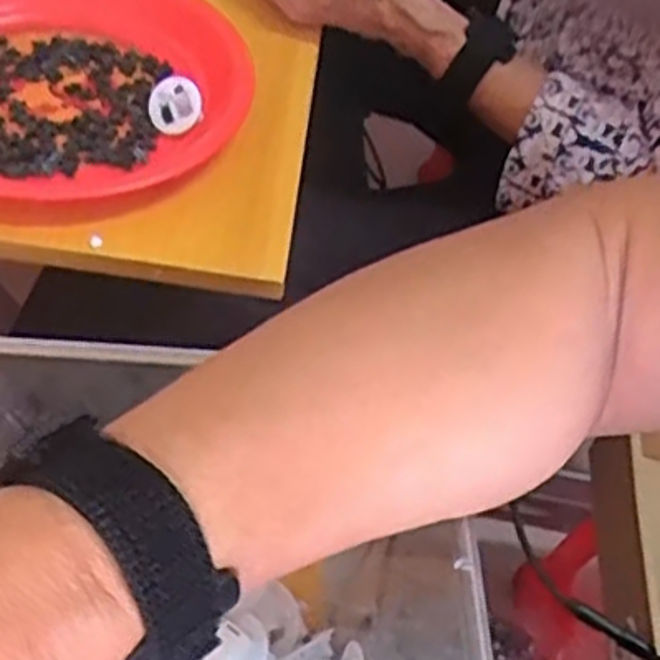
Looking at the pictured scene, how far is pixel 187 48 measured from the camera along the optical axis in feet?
2.095

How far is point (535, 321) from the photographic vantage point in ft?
0.854

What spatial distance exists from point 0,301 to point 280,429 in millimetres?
649

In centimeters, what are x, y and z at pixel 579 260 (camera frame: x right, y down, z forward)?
(7.0, -1.9, 26.9)

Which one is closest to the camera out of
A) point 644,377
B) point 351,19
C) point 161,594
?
point 161,594

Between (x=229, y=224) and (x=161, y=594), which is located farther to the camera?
(x=229, y=224)

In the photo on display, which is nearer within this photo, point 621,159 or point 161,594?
point 161,594

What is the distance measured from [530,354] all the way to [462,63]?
42.3cm

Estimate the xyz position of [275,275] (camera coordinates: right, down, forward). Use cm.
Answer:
(-3.0, -2.9, 52.2)

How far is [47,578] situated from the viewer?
0.590 feet

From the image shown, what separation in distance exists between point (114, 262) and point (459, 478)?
32.3 cm

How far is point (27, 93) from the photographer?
1.931ft

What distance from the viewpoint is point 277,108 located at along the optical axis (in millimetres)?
607

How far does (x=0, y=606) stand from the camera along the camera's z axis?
17.5 centimetres

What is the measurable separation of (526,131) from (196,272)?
0.247m

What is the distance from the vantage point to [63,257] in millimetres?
524

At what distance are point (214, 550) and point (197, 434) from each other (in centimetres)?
2.7

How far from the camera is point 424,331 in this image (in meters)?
0.251

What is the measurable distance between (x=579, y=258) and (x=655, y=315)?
0.026 m

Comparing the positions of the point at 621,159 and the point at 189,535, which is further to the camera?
the point at 621,159

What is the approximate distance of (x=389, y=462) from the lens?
0.763 feet

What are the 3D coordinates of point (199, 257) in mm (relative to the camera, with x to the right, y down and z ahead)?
(-73, -40, 527)

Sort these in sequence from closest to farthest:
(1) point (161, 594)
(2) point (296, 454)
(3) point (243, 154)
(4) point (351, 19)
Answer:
1. (1) point (161, 594)
2. (2) point (296, 454)
3. (3) point (243, 154)
4. (4) point (351, 19)
